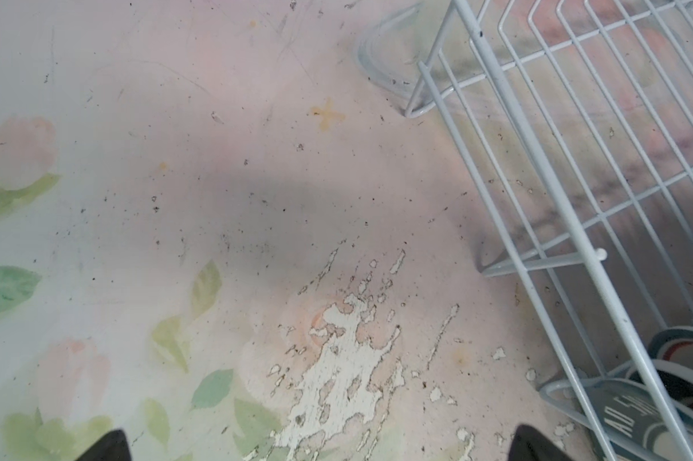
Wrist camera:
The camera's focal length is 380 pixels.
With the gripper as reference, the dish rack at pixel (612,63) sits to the right.
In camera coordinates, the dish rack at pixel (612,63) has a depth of 30.2 centimeters.
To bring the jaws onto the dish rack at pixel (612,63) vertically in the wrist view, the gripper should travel 5.7 centimeters up.
